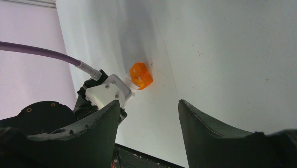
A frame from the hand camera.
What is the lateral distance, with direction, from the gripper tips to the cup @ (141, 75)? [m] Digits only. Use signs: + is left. 0.019
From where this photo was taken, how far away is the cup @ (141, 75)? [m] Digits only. 0.337
